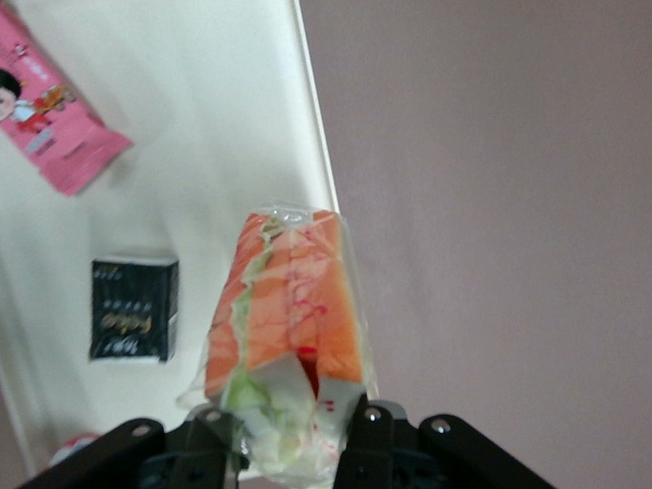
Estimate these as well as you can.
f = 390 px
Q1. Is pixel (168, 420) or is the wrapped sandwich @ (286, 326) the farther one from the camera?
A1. pixel (168, 420)

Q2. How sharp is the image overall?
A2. Somewhat soft and slightly blurry.

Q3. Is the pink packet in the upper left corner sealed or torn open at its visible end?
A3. The visible end of the pink packet appears to be sealed.

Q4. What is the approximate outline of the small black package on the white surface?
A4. The small black package is roughly rectangular.

